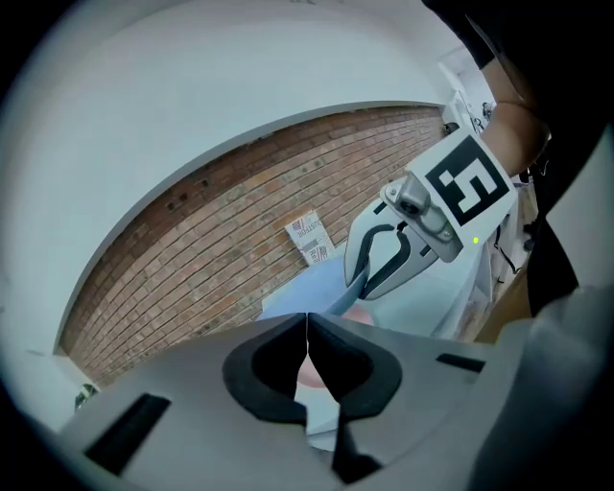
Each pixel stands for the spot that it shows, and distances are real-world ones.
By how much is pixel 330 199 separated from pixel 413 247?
0.691m

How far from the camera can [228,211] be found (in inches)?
23.97

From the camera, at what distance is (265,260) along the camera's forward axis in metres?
0.694

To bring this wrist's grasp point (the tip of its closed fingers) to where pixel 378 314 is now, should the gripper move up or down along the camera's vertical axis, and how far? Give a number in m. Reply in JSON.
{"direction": "down", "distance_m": 0.144}

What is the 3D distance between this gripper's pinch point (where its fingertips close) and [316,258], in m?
0.643

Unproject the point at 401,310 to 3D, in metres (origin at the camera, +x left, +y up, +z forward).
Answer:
(-0.238, -0.179, 0.309)

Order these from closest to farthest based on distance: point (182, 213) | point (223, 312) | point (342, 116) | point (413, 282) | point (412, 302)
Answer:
point (412, 302) → point (413, 282) → point (182, 213) → point (223, 312) → point (342, 116)

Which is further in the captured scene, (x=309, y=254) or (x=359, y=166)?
(x=359, y=166)

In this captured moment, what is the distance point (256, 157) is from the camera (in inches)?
24.27

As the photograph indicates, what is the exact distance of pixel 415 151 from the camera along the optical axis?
3.426ft

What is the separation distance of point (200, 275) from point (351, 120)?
4.119 feet

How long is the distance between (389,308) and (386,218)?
0.310 meters

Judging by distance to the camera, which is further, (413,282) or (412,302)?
(413,282)

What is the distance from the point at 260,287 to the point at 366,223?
678 millimetres

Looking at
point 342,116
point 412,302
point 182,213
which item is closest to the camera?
point 412,302

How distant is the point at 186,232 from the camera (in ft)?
1.802

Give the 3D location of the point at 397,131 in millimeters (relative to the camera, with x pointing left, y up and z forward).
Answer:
(-758, 910, 936)

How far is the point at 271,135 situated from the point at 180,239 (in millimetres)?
659

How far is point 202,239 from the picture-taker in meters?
0.580

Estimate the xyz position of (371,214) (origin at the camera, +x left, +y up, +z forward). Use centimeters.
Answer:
(-7.0, 2.8, 15.0)

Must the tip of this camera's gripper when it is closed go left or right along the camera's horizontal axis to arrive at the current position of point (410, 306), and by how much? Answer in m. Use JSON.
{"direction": "right", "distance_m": 0.251}

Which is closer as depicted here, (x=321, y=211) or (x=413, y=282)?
(x=413, y=282)

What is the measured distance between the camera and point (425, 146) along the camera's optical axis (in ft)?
3.660

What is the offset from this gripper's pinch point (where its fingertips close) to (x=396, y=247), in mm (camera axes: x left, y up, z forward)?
(-354, 20, 425)

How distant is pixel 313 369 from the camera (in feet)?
0.905

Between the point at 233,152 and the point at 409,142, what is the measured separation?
4.626 feet

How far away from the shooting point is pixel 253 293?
0.692m
